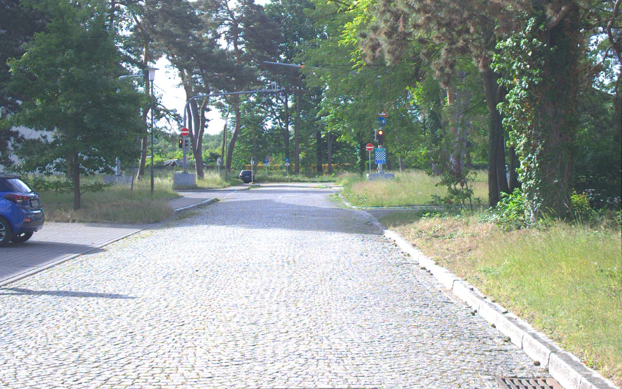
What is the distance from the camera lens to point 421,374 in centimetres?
834

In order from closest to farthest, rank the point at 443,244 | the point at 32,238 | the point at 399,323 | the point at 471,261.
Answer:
1. the point at 399,323
2. the point at 471,261
3. the point at 443,244
4. the point at 32,238

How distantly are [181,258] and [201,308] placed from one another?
259 inches

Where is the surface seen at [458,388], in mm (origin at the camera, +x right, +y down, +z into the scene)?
(1068, 1405, 7935)

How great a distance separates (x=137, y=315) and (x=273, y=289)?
2502 millimetres

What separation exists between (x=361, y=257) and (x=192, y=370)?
10580 mm

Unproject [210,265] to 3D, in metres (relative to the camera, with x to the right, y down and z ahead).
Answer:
(-1.49, 1.13, 16.77)

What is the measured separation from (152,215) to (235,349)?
2310 cm

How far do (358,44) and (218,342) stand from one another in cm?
1785

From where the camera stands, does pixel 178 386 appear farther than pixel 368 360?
No

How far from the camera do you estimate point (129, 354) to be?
9097mm

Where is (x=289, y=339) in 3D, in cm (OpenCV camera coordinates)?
(-17, 131, 985)

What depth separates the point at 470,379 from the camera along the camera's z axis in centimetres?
830

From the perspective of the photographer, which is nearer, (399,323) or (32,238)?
(399,323)

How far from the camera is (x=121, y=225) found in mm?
30152

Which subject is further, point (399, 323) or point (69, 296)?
point (69, 296)

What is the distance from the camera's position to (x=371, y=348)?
9.44m

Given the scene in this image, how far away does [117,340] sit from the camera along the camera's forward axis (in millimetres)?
9789

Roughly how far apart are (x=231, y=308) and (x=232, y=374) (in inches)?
141

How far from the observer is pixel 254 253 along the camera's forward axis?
1882 cm

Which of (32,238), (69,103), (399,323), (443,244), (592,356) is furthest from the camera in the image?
(69,103)

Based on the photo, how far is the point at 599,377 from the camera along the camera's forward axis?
7839 millimetres

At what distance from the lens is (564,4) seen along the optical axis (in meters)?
19.5
